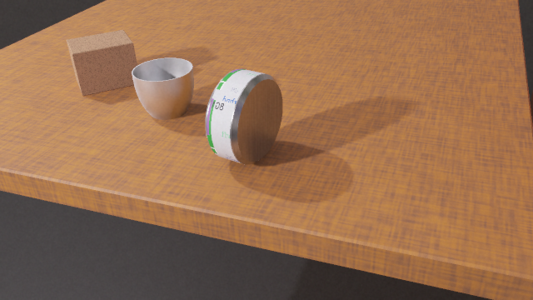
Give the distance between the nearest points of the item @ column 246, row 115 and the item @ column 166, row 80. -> 8 centimetres
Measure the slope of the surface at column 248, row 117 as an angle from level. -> 90 degrees
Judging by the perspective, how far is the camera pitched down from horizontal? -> 31 degrees
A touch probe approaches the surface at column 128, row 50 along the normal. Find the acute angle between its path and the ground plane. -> 0 degrees
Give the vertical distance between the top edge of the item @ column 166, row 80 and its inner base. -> 5 centimetres
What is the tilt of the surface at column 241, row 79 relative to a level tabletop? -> 10 degrees
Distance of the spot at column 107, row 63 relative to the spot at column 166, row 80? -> 13 centimetres
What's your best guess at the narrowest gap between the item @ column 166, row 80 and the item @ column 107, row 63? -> 6 centimetres
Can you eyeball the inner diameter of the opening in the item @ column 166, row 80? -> 6 centimetres
